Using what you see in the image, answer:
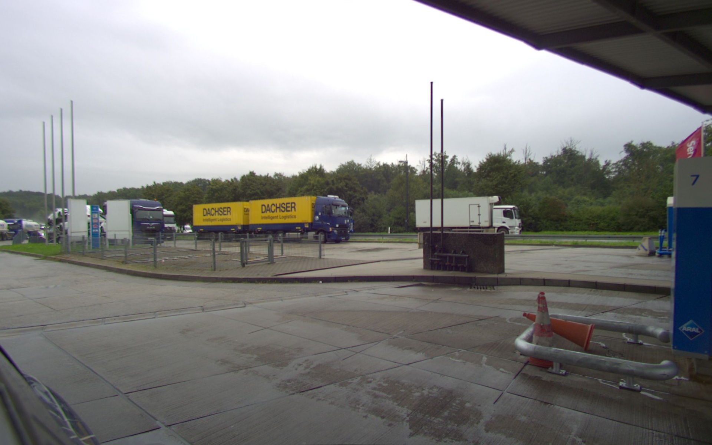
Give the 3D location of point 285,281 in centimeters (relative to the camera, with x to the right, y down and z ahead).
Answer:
(-167, 151, 953)

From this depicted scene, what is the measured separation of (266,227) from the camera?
113ft

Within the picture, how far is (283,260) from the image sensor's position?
13.5m

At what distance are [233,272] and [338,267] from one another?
313 cm

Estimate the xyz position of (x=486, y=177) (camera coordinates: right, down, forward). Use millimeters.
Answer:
(16449, -5161, 44621)

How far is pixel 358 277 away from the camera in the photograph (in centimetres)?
956

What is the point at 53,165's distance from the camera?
28.4 metres

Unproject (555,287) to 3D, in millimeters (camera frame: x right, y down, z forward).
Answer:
(4605, 1440, 8297)

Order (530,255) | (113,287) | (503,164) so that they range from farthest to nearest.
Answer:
(503,164), (530,255), (113,287)

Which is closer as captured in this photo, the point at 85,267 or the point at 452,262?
the point at 452,262

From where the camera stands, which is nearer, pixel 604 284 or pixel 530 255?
pixel 604 284

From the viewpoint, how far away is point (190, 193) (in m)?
67.9

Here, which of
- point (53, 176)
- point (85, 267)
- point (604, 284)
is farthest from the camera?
point (53, 176)

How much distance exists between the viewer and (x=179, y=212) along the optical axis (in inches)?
2668

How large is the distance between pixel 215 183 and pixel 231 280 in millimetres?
58187

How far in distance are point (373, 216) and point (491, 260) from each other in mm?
43874

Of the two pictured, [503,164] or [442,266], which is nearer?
[442,266]

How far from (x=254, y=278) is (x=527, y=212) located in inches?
1499

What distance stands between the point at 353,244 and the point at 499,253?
2120 centimetres

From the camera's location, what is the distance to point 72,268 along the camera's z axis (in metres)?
14.7

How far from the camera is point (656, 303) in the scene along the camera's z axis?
652 centimetres

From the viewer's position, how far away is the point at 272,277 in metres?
9.68

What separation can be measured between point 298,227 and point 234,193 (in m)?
33.3
